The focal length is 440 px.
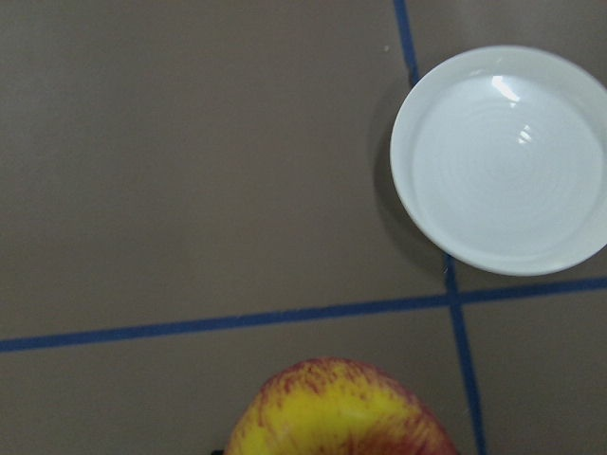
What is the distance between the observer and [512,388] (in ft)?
1.09

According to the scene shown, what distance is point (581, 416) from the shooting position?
1.076 feet

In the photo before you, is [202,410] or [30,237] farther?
[30,237]

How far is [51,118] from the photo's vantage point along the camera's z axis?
1.253 feet

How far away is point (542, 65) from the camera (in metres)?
0.36

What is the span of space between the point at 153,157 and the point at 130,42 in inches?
4.32

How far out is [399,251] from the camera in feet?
1.15

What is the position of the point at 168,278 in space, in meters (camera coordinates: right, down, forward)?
(-0.110, 0.039, 0.357)

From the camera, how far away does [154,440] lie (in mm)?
338

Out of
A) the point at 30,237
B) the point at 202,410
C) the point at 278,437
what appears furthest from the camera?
the point at 30,237

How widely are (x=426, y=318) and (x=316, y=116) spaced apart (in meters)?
0.19

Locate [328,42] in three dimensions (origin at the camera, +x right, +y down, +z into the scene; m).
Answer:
(0.021, -0.162, 0.380)

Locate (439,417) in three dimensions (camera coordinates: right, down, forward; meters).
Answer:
(0.102, 0.141, 0.332)

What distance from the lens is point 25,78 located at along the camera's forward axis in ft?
1.28

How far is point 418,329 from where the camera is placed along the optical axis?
0.34 meters

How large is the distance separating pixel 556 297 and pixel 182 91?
348 mm

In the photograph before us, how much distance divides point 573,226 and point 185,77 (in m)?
0.34

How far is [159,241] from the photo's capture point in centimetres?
36.2

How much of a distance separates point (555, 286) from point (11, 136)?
1.535 feet

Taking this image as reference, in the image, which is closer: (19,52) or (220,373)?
(220,373)

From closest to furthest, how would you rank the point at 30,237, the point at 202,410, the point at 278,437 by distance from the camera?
the point at 278,437 < the point at 202,410 < the point at 30,237

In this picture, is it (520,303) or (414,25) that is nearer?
(520,303)

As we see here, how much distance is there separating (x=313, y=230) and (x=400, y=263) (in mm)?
74
